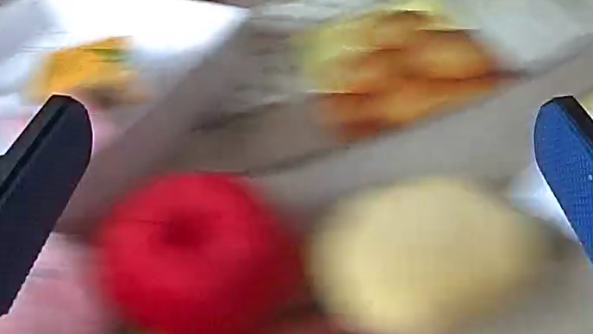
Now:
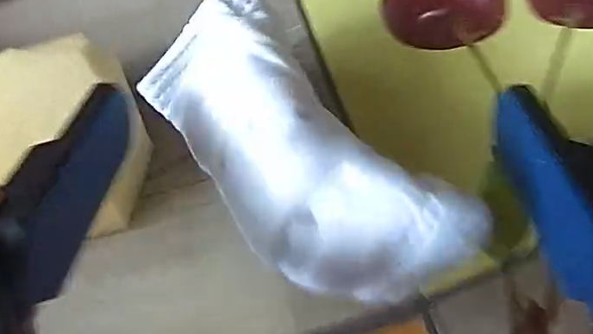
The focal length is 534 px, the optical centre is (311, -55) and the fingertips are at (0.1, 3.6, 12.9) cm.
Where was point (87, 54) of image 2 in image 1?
[465, 187]
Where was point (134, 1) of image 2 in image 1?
[450, 156]
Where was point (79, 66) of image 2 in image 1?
[472, 192]
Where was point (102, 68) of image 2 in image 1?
[489, 191]
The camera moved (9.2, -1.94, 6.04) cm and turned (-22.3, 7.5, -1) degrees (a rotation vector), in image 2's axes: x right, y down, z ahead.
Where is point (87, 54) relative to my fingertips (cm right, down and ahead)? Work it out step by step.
Match in image 1: (465, 187)
Lens distortion: too large to triangulate
Estimated depth ~ 14.2 cm
Right of the camera ~ -6.4 cm
Down from the camera ~ 3.1 cm
Offset = (right, down, depth) - fingertips = (-6.4, 3.1, 14.2) - (0.1, 3.6, 12.9) = (-6.5, -0.5, 1.3) cm
Between the fingers? no
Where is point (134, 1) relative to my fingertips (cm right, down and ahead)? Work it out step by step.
Match in image 1: (450, 156)
Lens distortion: too large to triangulate
Estimated depth ~ 18.9 cm
Right of the camera ~ -6.5 cm
Down from the camera ~ 2.1 cm
Offset = (right, down, depth) - fingertips = (-6.5, 2.1, 18.9) - (0.1, 3.6, 12.9) = (-6.6, -1.5, 6.0) cm
Between the fingers? no
